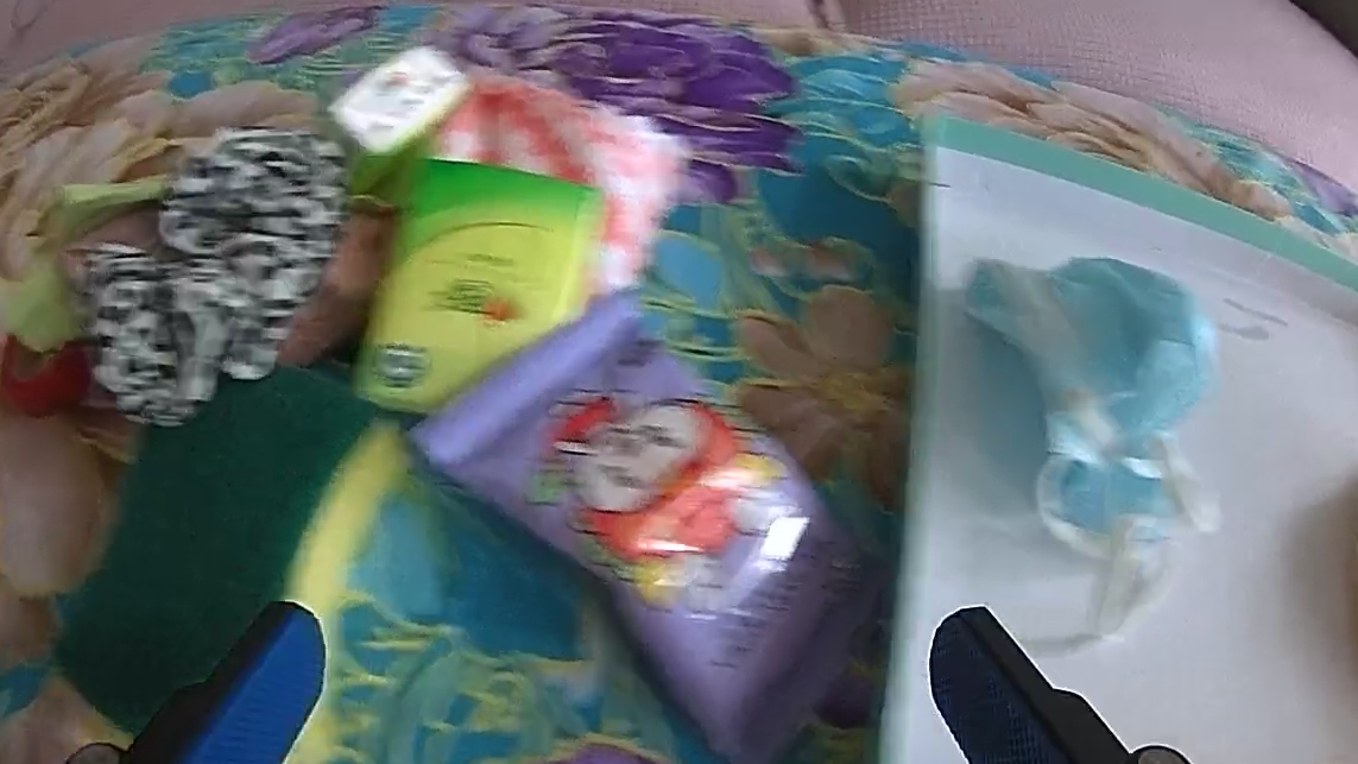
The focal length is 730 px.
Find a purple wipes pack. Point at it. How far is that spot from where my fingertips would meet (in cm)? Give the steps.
Where the fingertips would meet: pixel (627, 596), depth ≈ 12.9 cm
Purple wipes pack: pixel (592, 437), depth ≈ 15.1 cm
Forward = object depth - fingertip depth = 15.1 - 12.9 = 2.2 cm
Right of the fingertips ≈ -0.7 cm
Down from the fingertips ≈ -2.8 cm
Total distance = sqrt(forward^2 + right^2 + down^2) = sqrt(2.2^2 + (-0.7)^2 + (-2.8)^2) = 3.6 cm
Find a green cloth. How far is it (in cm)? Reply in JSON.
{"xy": [222, 491], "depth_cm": 14.8}
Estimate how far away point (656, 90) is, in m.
0.279
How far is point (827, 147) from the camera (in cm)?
25.5
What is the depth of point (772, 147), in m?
0.254
